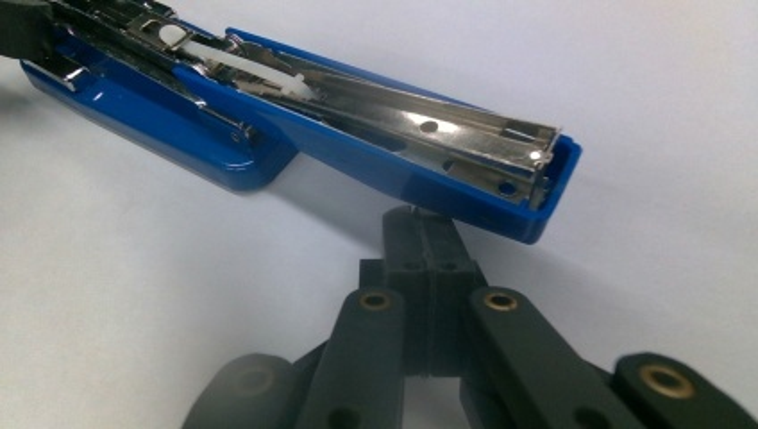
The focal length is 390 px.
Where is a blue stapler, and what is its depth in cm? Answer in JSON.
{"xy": [229, 102], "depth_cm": 11.3}
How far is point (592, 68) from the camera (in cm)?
15.4
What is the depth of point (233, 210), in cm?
12.6
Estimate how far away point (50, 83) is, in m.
0.151
